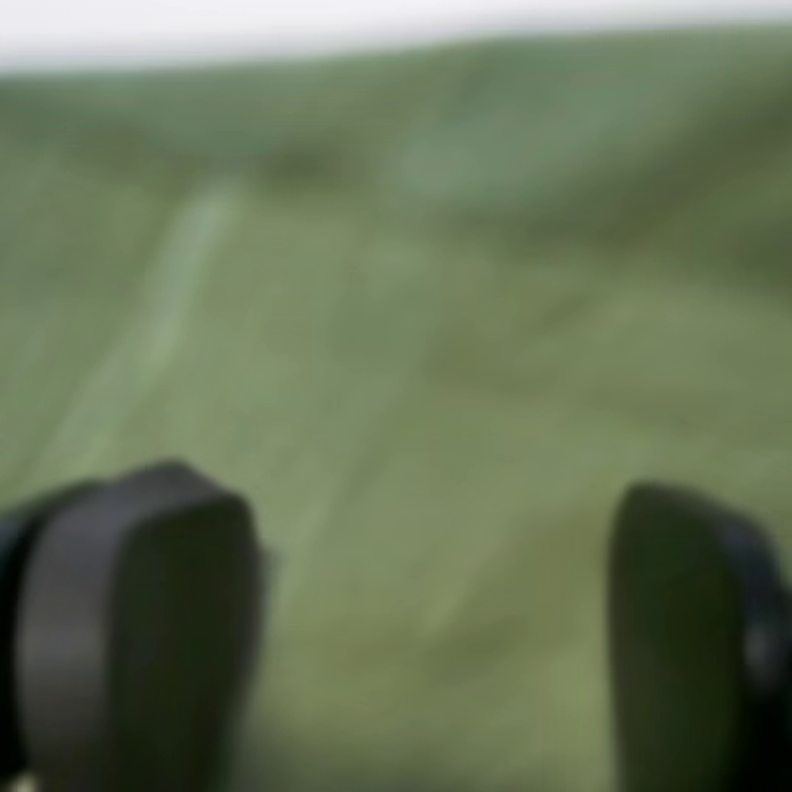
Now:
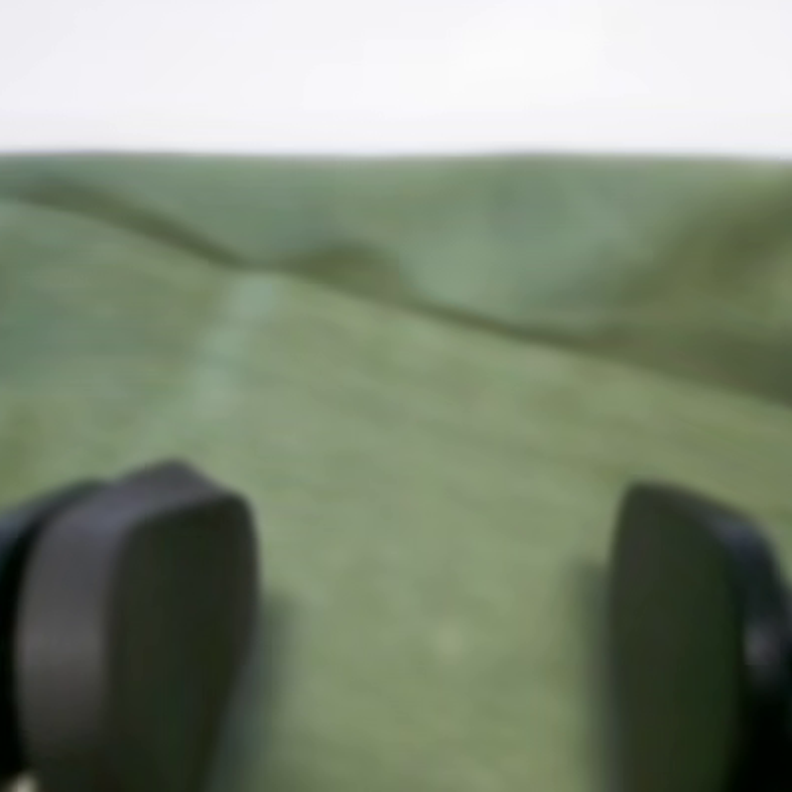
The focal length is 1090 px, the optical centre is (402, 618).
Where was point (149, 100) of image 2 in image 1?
[96, 24]
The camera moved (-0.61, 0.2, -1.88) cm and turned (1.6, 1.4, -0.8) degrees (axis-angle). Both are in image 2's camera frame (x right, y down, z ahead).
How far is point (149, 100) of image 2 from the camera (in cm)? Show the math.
Same point in image 1: (96, 24)
Lens distortion: small
With the camera's turn undone = (96, 24) rotated by (-1.6, -1.4, 0.8) degrees = (80, 55)
Shift in x = 80 - 149 = -69 px
Pixels from centre = 80 - 402 = -322 px
Depth = (focal length * move right - pixels from centre * move ahead) / shift = (1090 * (-0.61) - (-322) * (-1.88)) / (-69) = (-664.9 - 605.36) / (-69) = -1270.26 / (-69) = 18.4 cm
